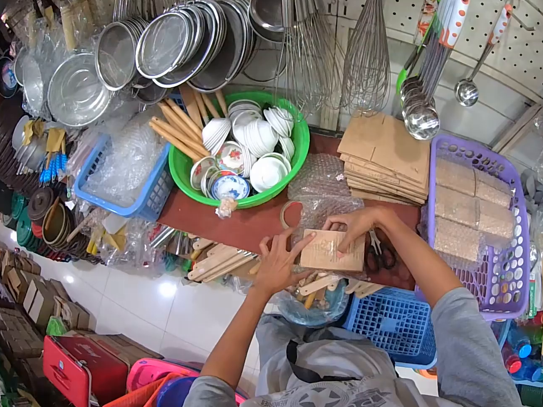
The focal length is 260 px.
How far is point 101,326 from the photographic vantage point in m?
1.42

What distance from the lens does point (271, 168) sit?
0.58 metres

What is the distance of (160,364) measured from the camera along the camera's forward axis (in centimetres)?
100.4

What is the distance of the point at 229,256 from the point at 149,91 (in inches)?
26.50

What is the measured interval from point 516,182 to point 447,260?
34.0 cm

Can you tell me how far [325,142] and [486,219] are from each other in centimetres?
51.0

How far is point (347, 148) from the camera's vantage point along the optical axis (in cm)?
55.9

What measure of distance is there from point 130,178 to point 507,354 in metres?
1.20

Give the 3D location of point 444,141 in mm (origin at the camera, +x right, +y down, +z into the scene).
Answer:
(473, -178, 584)

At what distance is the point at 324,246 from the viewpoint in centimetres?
52.5

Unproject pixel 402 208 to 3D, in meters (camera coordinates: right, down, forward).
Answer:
(0.348, 0.011, 0.625)

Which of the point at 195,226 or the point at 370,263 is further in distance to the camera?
the point at 195,226

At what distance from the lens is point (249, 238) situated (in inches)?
25.09

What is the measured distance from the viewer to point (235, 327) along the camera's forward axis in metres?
0.44

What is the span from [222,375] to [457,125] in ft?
2.67

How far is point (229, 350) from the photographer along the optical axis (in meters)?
0.40

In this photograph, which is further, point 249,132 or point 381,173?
point 249,132

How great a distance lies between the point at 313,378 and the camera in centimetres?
36.6

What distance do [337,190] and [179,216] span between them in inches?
17.17

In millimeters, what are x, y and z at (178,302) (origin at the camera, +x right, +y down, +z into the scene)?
(-1653, 1687, 4058)
